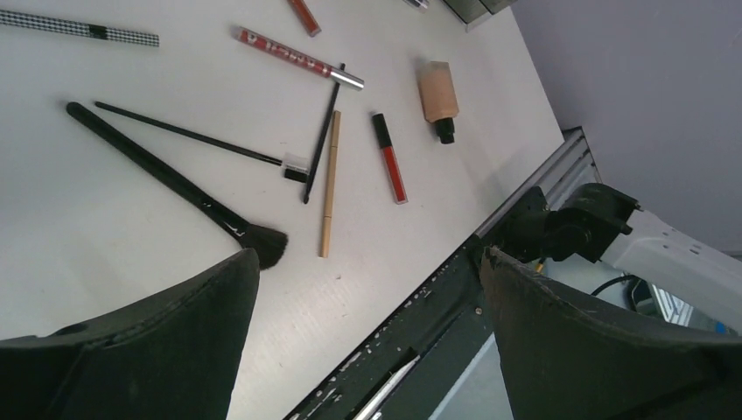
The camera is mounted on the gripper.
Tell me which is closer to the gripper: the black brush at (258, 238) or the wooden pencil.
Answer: black brush
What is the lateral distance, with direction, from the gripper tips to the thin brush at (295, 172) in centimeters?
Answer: left by 7.2
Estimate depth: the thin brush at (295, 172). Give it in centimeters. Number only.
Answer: 36.0
